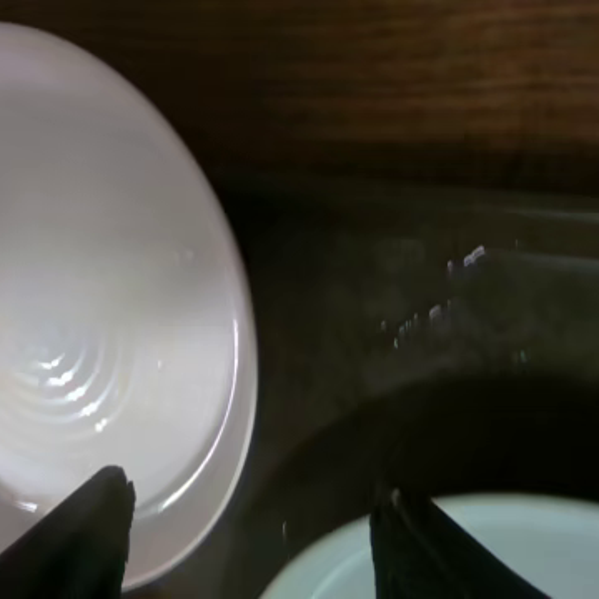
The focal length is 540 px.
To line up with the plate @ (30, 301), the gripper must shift left.
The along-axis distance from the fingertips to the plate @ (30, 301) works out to 11.0 centimeters.
